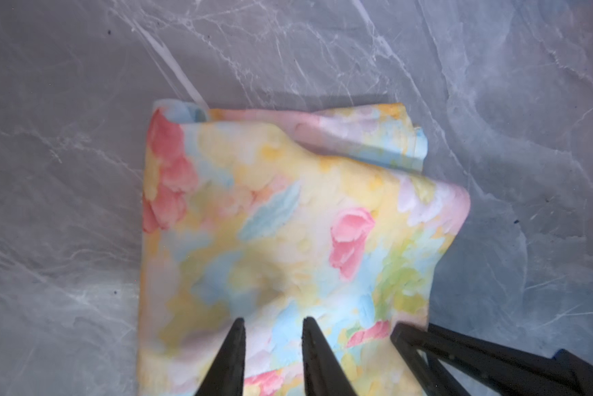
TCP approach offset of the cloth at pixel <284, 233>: 0.8 inches
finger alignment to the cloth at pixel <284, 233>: Right by 0.1 inches; up by 1.2 inches
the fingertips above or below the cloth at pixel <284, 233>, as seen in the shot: Below
